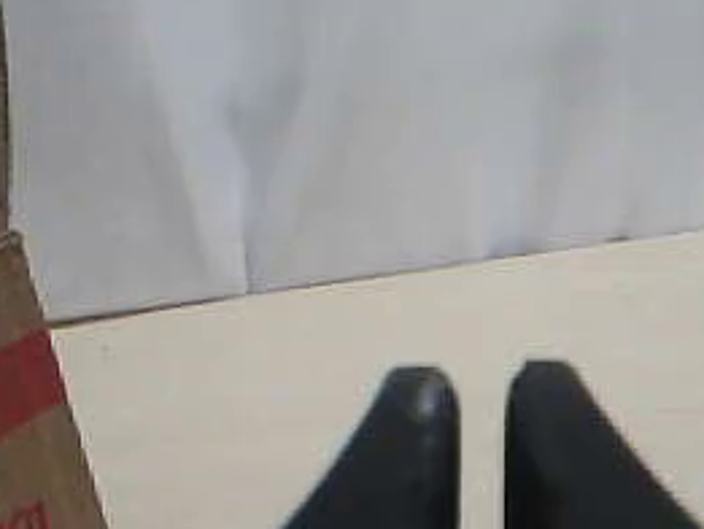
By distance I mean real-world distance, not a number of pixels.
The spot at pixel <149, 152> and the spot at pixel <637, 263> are 10.0 inches apart.
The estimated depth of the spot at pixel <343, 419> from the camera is 22.7 inches.
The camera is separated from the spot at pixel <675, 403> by 21.7 inches.
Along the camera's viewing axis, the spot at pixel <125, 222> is 27.2 inches out.
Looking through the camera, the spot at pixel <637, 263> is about 26.5 inches away.
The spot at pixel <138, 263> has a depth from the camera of 27.7 inches.
